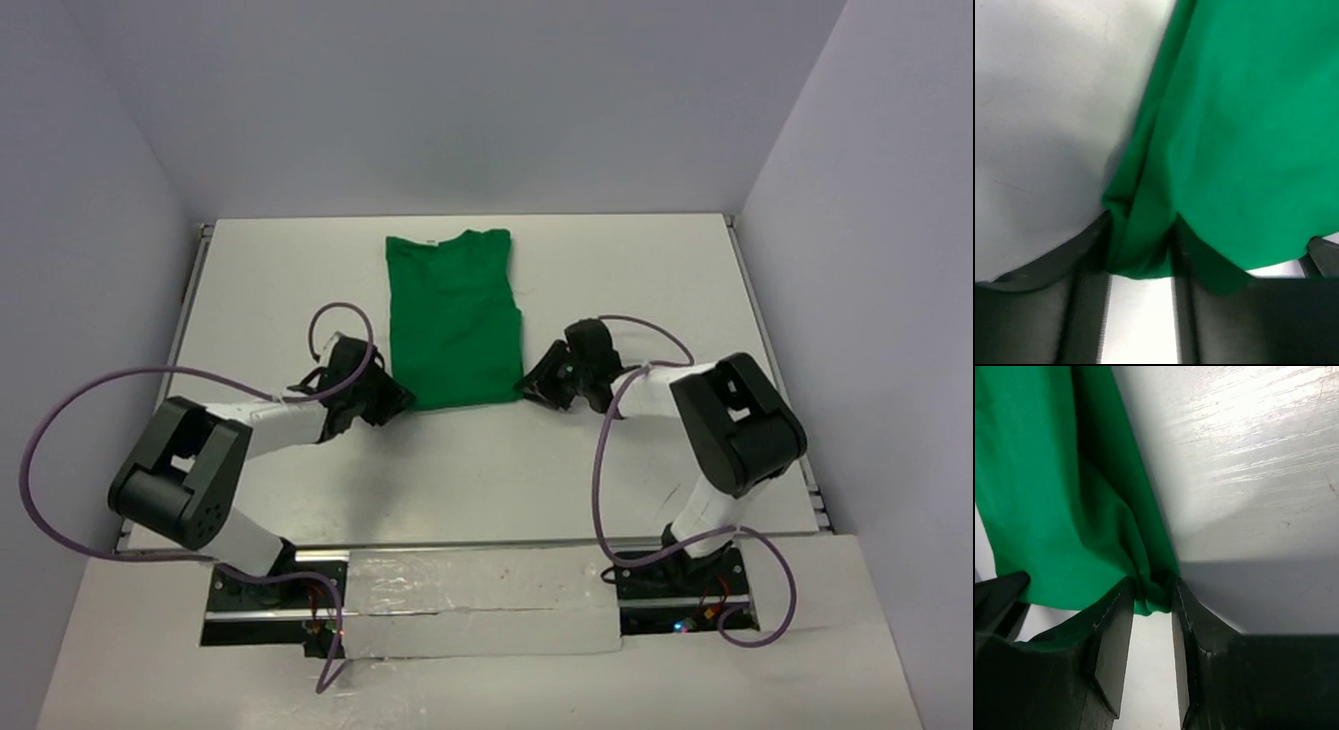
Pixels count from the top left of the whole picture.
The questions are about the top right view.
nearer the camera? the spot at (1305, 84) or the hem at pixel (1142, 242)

The hem at pixel (1142, 242).

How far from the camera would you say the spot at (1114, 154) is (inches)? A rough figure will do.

5 inches.

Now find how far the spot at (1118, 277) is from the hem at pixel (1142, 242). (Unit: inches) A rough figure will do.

Close to 2 inches.

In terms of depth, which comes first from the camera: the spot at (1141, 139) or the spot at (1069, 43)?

The spot at (1069, 43) is in front.

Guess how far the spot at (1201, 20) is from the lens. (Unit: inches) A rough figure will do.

It's roughly 5 inches from the lens.

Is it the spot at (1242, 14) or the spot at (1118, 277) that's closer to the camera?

The spot at (1242, 14).

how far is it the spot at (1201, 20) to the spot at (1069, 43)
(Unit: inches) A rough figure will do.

Best guess: 2 inches.

